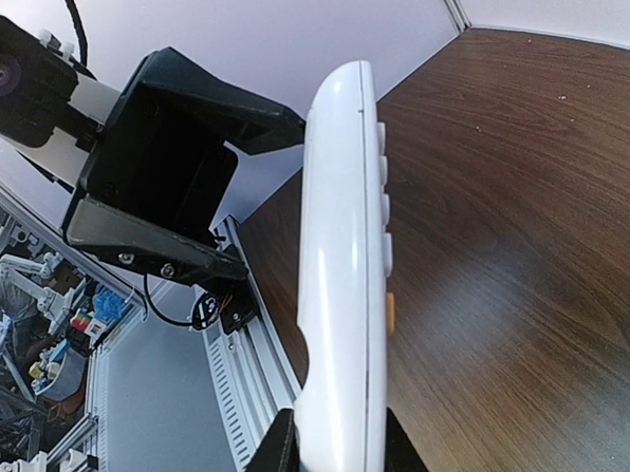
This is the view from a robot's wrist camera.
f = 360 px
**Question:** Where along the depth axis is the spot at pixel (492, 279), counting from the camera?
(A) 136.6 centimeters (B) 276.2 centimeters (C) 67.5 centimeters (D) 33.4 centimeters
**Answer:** D

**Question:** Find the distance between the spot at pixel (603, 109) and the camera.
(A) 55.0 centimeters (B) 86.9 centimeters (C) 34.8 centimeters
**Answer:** C

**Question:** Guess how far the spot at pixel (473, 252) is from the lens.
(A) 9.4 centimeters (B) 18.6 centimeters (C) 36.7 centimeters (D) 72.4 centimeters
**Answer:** C

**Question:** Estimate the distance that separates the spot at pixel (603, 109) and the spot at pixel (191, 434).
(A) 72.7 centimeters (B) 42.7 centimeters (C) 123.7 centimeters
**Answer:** A

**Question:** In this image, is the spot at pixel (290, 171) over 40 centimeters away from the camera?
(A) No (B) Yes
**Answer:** B

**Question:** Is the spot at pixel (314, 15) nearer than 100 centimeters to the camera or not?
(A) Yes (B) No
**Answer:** A

